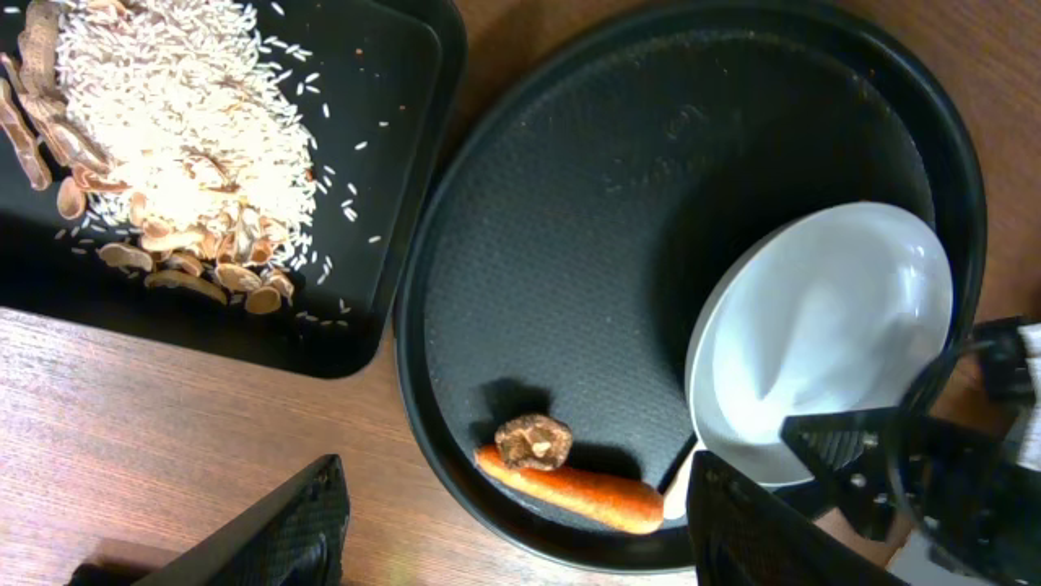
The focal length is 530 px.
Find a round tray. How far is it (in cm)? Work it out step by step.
Position in the image: (727, 116)
Edge pixels: (434, 470), (916, 62)
Size in pixels = √((916 - 434)² + (470 - 62)²) = 631 px
True size ≈ 35.5 cm
Distance = focal length · true size / size in pixels = 530 · 35.5 / 631 = 29.8 cm
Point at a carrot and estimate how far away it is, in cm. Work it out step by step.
Position in the image: (615, 502)
Edge pixels: (476, 462), (662, 515)
Size in pixels = √((662 - 476)² + (515 - 462)²) = 193 px
True size ≈ 12.9 cm
Distance = focal length · true size / size in pixels = 530 · 12.9 / 193 = 35.4 cm
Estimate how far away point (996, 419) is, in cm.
40.1
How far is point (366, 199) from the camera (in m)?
0.275
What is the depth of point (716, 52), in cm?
27.9
